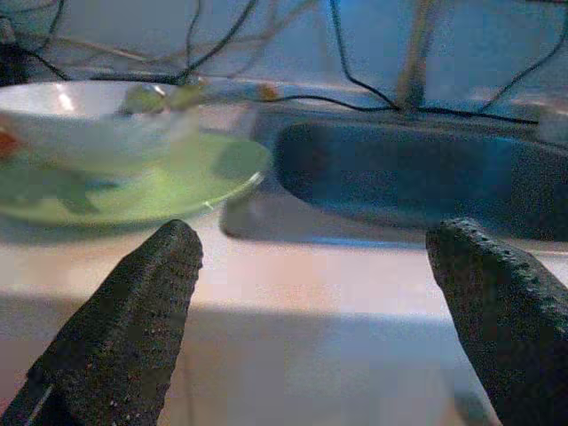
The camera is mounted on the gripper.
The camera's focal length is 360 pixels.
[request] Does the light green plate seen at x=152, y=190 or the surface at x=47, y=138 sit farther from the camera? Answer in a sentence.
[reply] I'd go with the light green plate seen at x=152, y=190.
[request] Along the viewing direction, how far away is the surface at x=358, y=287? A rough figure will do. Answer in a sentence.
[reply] It's about 22 cm away.
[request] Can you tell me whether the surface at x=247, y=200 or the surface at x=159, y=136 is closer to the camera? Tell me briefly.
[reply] The surface at x=159, y=136, it seems.
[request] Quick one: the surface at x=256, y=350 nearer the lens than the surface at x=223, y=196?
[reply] yes
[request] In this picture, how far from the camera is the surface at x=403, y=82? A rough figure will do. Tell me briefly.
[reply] Estimated at 62 cm.
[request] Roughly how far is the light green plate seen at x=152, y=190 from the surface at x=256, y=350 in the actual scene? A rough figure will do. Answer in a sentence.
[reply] It's about 15 cm.
